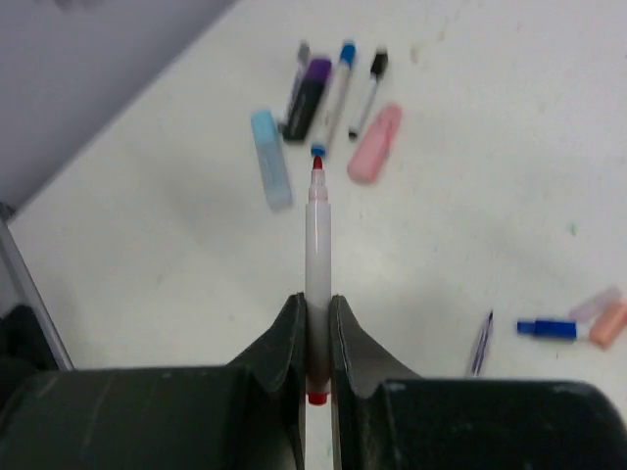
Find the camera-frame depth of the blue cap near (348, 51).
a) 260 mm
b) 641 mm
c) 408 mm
c
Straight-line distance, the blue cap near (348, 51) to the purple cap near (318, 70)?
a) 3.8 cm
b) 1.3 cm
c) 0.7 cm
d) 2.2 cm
a
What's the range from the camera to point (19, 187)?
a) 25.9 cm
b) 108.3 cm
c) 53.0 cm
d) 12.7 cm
c
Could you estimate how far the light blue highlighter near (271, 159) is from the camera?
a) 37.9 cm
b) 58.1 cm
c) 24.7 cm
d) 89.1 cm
a
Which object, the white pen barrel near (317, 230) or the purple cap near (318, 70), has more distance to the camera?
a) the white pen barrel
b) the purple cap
b
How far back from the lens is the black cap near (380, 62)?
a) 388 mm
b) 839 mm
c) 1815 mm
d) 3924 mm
a
